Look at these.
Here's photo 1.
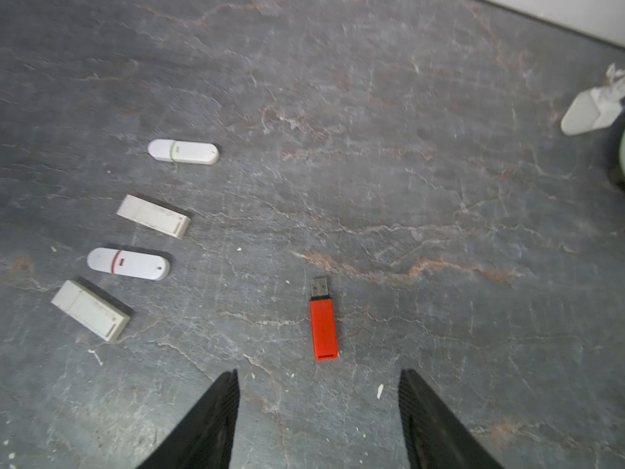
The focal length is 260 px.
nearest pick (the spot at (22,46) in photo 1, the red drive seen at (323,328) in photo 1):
The red drive seen at (323,328) in photo 1.
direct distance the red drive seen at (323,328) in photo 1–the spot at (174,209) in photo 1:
15.5 cm.
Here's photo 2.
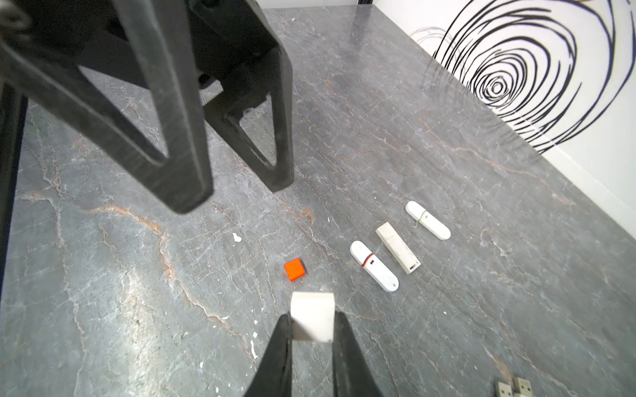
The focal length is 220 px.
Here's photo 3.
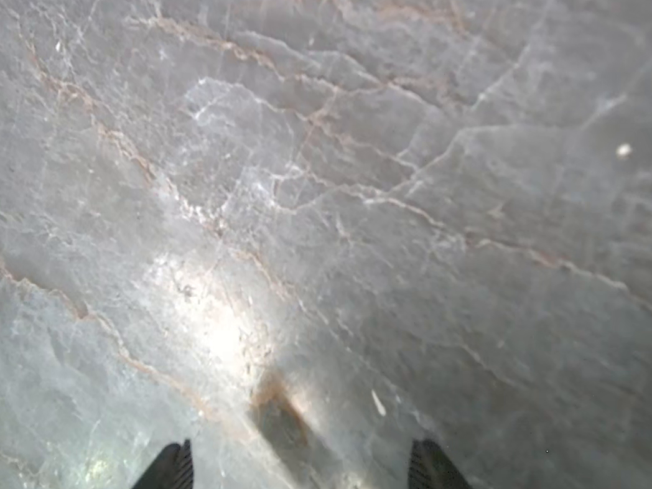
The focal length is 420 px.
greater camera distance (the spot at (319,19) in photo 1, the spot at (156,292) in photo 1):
The spot at (319,19) in photo 1.
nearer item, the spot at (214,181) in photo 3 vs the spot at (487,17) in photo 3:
The spot at (487,17) in photo 3.
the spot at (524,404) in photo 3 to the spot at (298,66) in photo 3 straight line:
8.9 cm.
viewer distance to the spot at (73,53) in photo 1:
27.6 cm.
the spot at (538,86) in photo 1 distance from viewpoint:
25.3 cm.
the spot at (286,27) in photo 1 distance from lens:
28.0 cm.
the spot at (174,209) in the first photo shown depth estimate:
22.6 cm.
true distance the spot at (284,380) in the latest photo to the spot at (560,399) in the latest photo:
6.2 cm.
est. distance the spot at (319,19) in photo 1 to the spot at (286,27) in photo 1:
3.7 cm.
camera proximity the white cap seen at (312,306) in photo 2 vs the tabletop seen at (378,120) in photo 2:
The white cap.
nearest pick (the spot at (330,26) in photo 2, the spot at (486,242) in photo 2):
The spot at (486,242) in photo 2.
